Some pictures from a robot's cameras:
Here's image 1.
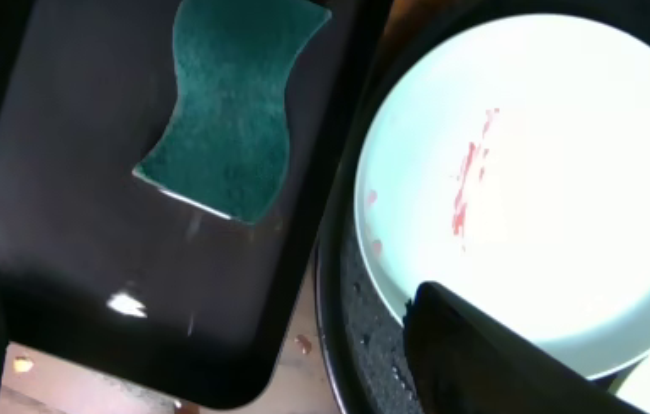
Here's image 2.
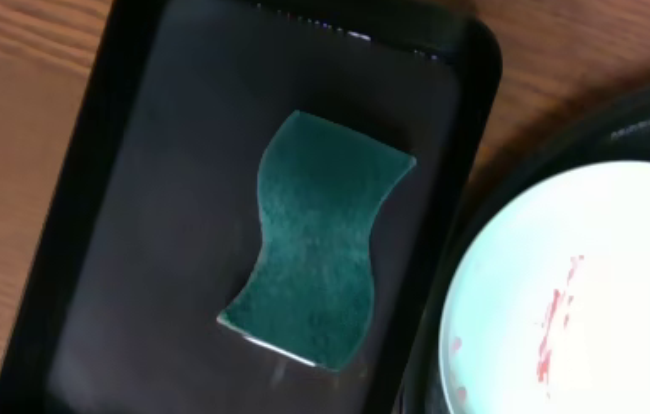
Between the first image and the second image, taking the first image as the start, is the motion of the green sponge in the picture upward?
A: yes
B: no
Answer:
B: no
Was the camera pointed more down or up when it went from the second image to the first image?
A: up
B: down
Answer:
B: down
